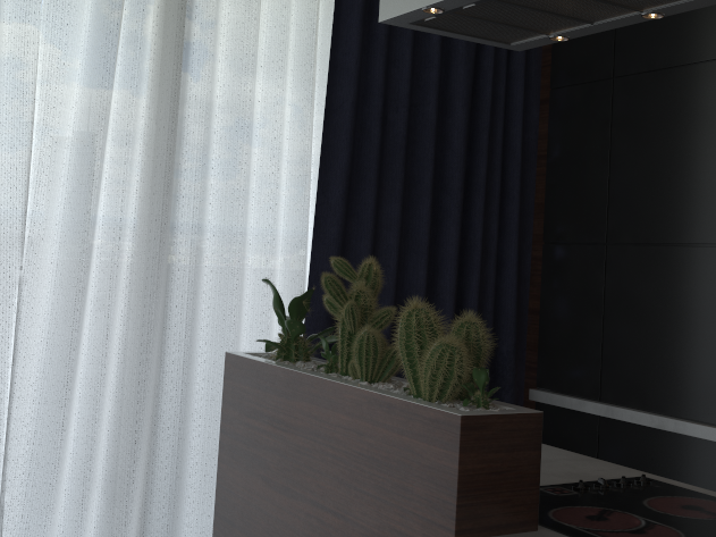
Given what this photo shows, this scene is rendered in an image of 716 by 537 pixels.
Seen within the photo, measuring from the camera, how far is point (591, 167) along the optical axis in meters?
3.62

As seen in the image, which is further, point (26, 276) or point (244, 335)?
point (244, 335)

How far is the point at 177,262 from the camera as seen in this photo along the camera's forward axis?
3.29m

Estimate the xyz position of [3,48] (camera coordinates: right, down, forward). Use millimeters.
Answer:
(-1047, -654, 3002)

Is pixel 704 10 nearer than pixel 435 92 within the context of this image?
Yes

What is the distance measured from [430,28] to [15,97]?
1.31m

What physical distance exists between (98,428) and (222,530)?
2.61 feet

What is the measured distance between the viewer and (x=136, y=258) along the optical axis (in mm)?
3230

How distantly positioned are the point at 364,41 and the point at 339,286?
5.40 feet

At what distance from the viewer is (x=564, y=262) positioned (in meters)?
3.74

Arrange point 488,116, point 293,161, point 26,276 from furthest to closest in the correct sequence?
1. point 488,116
2. point 293,161
3. point 26,276

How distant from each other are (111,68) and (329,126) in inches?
30.0

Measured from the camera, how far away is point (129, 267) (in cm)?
324

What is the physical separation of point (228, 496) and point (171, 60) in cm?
142

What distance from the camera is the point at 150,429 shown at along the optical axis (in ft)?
10.7

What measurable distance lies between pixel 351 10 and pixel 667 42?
1100 millimetres

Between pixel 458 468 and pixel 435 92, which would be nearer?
pixel 458 468

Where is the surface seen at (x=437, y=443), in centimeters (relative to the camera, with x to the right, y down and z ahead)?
(14, 30, 174)

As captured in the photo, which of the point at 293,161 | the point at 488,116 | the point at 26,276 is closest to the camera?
the point at 26,276

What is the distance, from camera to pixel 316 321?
11.3 ft

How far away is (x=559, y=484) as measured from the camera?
2138 mm

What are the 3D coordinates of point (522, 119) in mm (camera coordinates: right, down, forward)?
(638, -576, 3829)

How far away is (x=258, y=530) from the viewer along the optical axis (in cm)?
235
